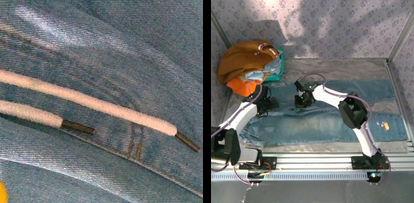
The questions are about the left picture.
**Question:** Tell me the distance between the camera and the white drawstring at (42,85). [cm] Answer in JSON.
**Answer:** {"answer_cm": 13.6}

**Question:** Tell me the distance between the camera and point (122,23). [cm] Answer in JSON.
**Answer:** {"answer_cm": 15.4}

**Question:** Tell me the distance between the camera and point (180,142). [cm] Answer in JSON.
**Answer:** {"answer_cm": 15.7}

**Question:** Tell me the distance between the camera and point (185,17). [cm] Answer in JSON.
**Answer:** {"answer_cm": 16.0}

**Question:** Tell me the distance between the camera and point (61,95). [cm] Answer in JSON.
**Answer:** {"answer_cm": 13.8}

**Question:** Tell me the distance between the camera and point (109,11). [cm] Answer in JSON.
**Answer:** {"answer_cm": 15.2}

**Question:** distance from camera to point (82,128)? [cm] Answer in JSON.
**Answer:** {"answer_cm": 13.9}

